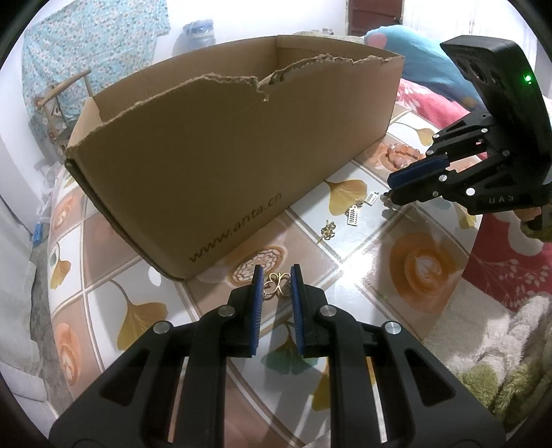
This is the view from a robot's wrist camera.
range to pixel (320, 89) (centimeters) = 10.3
pixel (415, 140) depth (centimeters) = 23.2
pixel (269, 47) distance to camera (centimeters) = 26.1
closest to lens, pixel (177, 309) or pixel (254, 304) = pixel (254, 304)
far object pixel (303, 343) vs pixel (422, 102) = pixel (422, 102)
pixel (177, 309) distance from pixel (320, 89) (centimeters) = 16.3
